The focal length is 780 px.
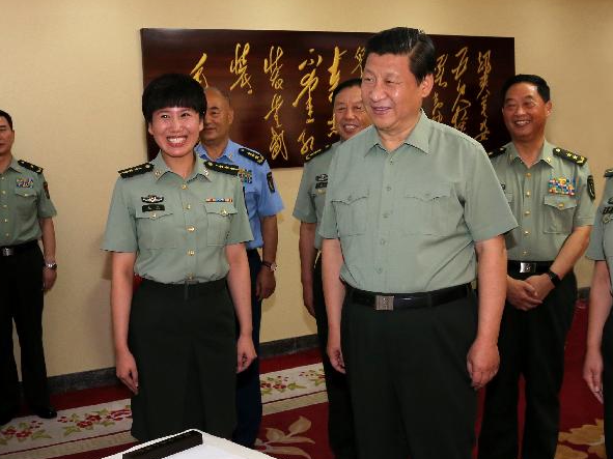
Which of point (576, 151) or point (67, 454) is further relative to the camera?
point (576, 151)

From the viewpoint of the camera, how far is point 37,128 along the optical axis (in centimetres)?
473

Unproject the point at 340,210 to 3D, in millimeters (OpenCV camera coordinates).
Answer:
(106, -57, 2425)

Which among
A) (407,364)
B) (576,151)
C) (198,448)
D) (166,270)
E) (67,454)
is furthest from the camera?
(576,151)

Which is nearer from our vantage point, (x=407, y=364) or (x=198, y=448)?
(x=198, y=448)

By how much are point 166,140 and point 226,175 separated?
0.30 metres

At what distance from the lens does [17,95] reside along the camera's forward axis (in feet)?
15.3

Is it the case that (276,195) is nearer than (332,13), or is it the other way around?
(276,195)

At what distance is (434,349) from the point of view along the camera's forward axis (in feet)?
7.35

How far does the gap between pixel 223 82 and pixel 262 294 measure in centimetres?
193

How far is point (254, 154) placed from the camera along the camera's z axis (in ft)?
12.5

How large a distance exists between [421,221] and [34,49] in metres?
3.30

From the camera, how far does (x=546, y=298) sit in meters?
3.09

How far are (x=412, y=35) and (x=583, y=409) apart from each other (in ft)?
8.79

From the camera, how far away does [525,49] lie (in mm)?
6580

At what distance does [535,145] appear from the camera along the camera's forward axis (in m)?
3.23

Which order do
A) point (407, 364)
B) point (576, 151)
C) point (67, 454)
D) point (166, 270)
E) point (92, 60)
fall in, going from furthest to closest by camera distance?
point (576, 151)
point (92, 60)
point (67, 454)
point (166, 270)
point (407, 364)

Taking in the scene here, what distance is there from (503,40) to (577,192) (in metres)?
3.51

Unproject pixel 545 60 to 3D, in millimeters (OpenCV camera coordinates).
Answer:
(2027, -1435, 6705)

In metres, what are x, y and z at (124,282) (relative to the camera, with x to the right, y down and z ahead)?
(-0.62, 0.18, 2.66)

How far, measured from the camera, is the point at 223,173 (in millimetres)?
2859

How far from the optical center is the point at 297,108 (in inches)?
216

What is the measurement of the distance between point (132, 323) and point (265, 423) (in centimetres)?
170
